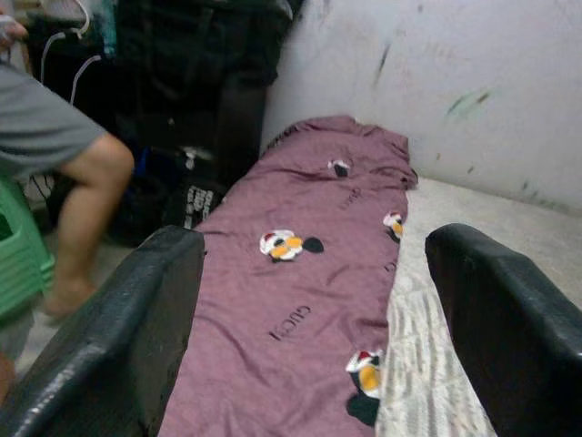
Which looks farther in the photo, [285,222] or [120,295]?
[285,222]

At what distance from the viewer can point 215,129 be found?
1.113m

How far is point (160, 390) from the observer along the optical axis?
7.4 centimetres

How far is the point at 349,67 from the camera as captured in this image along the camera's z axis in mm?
1254

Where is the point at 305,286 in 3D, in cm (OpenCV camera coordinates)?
(2.5, 13.3, 69.7)

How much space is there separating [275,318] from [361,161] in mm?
681

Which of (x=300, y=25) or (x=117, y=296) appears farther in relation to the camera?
(x=300, y=25)

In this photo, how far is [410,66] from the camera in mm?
1200

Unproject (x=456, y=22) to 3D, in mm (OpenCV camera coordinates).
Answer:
(502, -587, 1116)

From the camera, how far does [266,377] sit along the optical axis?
0.518 m

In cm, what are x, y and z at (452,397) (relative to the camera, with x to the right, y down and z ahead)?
(24.3, 27.4, 55.7)

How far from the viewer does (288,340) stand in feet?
1.907

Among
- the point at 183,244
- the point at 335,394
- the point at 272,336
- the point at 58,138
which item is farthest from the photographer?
the point at 58,138

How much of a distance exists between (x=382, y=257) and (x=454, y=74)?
0.724 m

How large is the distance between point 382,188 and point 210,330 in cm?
68.8

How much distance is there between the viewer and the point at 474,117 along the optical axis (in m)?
1.206

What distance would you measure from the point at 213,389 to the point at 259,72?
2.769 ft

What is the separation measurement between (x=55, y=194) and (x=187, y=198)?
0.400 metres

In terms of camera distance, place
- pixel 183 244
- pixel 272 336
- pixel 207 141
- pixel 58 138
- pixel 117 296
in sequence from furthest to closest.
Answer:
pixel 207 141
pixel 58 138
pixel 272 336
pixel 183 244
pixel 117 296

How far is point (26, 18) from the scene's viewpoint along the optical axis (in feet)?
3.643

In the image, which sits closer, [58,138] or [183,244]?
[183,244]

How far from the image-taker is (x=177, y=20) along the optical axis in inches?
38.00

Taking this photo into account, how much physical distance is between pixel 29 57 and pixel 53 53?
11.5cm
